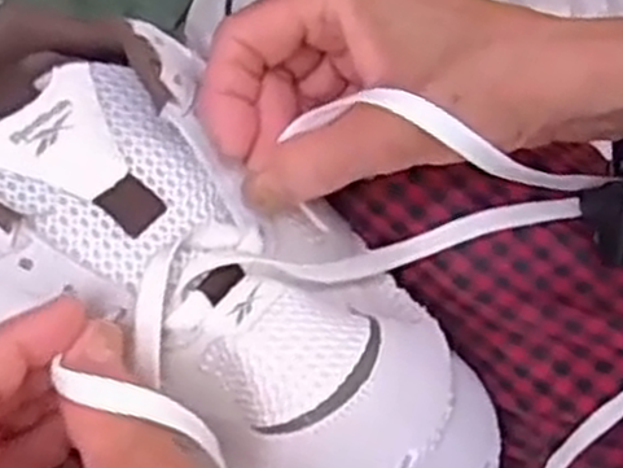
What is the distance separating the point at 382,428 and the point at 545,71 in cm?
12.4

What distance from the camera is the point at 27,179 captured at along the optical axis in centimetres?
34.2

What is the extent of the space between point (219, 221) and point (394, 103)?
7.4 centimetres

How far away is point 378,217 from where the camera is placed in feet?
1.280

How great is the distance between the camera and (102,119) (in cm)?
35.4

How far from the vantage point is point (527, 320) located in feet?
1.232

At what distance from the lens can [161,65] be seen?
35.6 centimetres

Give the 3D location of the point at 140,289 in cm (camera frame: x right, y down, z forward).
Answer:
(-5.2, 1.7, 33.4)

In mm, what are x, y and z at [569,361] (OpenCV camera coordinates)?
(98, 48, 380)

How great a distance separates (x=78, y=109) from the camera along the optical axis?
352 mm

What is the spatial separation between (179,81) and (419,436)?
14.3cm

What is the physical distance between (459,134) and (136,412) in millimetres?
124

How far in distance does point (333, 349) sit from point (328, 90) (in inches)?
3.84

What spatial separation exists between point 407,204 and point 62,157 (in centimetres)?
12.4

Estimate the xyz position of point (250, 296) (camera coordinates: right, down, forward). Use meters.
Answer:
(-0.019, 0.020, 0.340)

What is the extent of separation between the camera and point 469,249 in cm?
37.9

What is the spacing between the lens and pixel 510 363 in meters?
0.389

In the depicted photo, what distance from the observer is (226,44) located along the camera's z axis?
341mm
